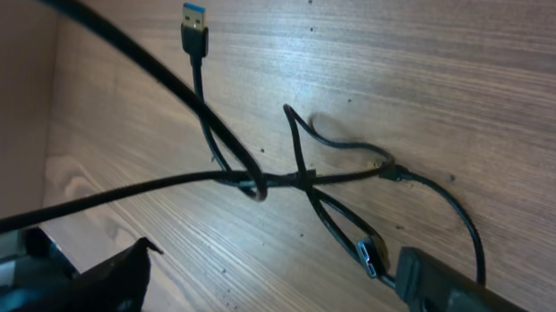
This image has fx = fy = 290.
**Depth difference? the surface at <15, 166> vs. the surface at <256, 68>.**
11.8 inches farther.

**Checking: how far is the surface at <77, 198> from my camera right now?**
Maybe 24.2 inches.

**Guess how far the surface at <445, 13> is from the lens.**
It's about 9.6 inches away.

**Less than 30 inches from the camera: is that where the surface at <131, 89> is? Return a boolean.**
True

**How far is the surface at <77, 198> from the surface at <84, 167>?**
Close to 3.0 inches.

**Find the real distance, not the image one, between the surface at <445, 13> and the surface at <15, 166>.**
About 33.5 inches apart.

